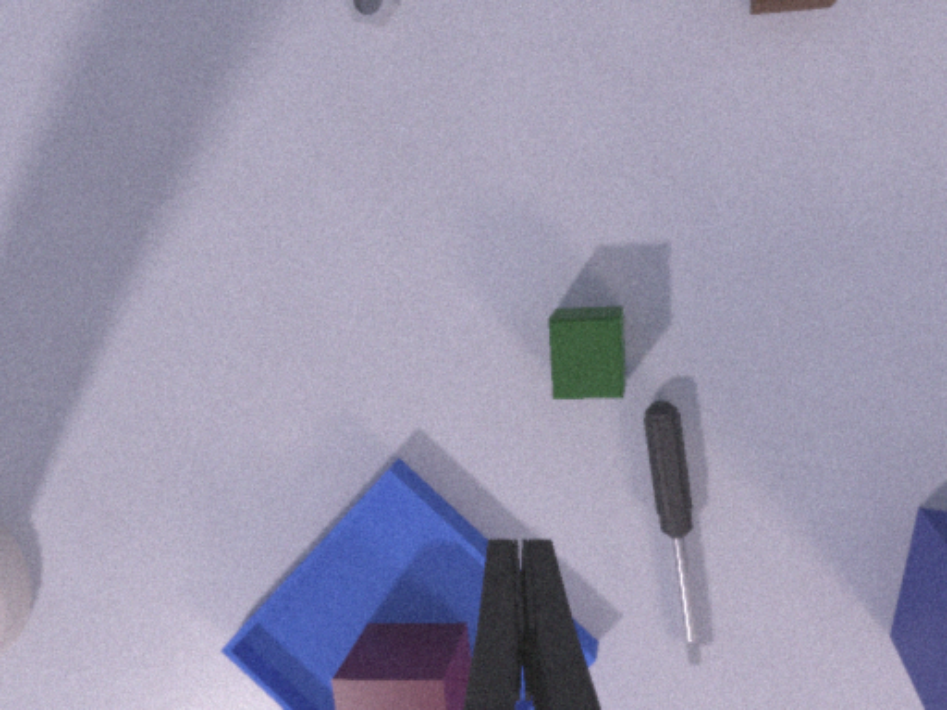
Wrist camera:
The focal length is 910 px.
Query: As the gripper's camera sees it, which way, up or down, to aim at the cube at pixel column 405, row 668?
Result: down
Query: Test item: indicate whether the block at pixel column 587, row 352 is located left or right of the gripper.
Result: right
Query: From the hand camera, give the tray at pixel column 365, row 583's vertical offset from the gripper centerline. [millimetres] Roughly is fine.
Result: 157 down
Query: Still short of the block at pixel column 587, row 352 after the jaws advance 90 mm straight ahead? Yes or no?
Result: yes
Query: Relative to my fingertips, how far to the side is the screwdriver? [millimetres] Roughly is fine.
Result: 66 right
